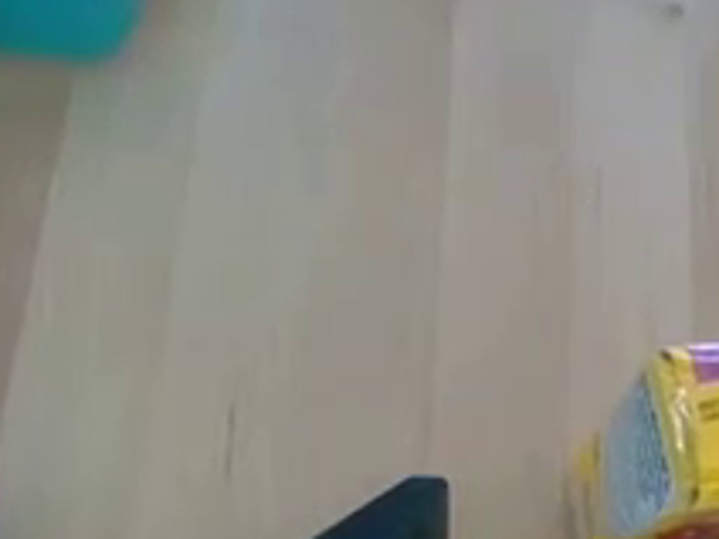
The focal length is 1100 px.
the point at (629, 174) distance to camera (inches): 16
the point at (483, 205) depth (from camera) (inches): 16
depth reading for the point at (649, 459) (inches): 10
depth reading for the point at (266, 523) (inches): 14
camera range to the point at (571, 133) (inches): 17
